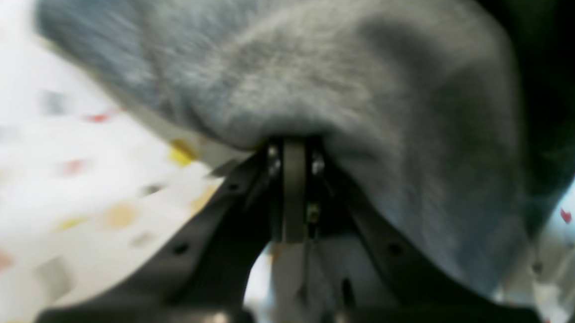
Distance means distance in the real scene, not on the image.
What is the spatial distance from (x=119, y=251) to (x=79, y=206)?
0.072 feet

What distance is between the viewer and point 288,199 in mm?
95

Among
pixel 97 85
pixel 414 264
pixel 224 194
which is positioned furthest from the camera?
pixel 97 85

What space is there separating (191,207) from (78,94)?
63 millimetres

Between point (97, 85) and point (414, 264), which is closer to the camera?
point (414, 264)

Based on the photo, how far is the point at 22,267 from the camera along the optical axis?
0.094m

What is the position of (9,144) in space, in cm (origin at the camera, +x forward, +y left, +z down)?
(9.6, 9.9, -0.6)

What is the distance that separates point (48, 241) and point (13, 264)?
13mm

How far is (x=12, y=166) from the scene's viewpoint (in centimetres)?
9.6

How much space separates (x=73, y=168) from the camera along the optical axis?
0.332 ft

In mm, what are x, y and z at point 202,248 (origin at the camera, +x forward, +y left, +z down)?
(65, 20, 21)

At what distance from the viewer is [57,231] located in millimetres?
98

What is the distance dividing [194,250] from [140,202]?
56mm

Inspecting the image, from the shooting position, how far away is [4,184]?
95 mm

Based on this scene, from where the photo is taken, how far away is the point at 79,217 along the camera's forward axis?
3.94 inches

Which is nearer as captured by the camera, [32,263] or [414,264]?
[414,264]

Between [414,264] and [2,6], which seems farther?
[2,6]

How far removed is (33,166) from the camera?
0.098 metres

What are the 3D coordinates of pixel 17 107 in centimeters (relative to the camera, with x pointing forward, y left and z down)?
(9.9, 9.9, -2.0)

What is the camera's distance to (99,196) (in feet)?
0.336

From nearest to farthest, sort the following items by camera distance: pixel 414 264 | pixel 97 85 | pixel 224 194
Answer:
1. pixel 414 264
2. pixel 224 194
3. pixel 97 85

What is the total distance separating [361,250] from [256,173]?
43 mm

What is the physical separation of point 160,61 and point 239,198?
65 millimetres
